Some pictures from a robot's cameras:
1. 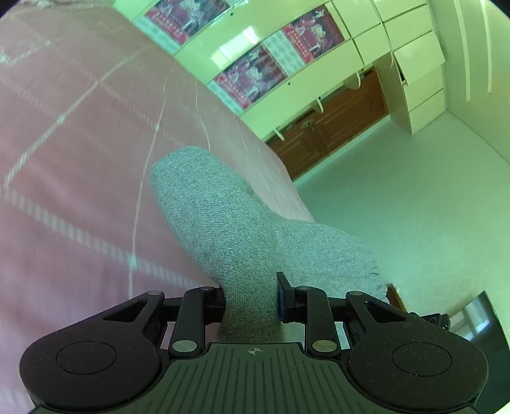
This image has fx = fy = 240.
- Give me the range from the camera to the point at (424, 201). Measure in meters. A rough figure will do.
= 2.2
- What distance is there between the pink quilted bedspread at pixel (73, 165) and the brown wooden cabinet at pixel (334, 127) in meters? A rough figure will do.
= 2.9
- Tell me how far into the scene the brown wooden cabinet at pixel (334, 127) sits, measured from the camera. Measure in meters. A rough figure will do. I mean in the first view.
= 2.6
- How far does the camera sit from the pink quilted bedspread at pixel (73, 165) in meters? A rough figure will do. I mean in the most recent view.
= 0.2
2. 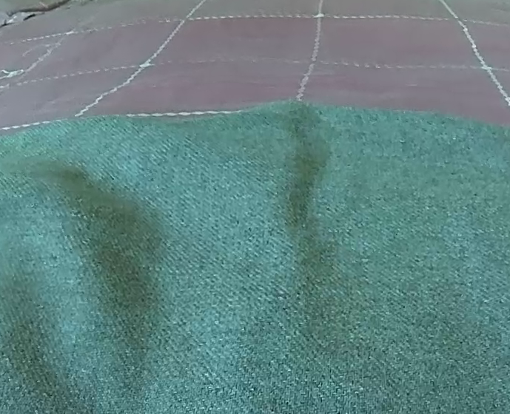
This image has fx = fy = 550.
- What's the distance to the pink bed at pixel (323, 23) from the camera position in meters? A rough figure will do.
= 0.6
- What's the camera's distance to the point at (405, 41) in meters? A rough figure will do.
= 0.5
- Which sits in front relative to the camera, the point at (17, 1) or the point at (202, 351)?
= point at (202, 351)
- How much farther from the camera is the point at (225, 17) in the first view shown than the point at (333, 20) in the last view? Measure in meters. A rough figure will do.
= 0.6
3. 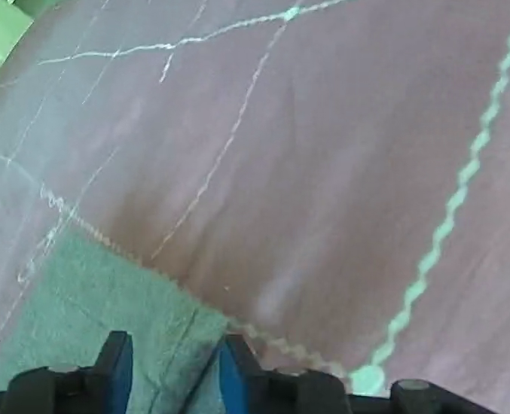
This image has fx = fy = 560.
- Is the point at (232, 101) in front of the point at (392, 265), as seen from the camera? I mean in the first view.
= yes
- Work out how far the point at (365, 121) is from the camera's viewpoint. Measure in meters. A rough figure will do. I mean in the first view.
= 2.6
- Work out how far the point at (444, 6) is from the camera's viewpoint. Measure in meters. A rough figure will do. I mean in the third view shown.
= 0.2
